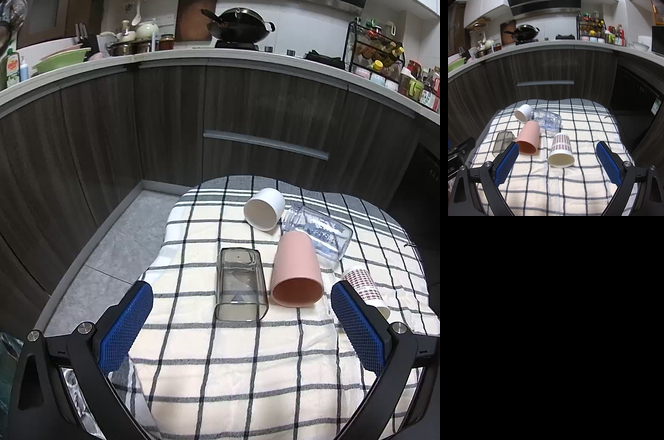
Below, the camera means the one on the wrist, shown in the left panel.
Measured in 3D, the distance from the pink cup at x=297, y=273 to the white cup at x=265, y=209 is 0.153 m.
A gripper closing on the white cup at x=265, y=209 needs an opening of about 0.083 m.
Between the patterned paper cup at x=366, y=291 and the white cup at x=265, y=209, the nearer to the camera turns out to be the patterned paper cup.
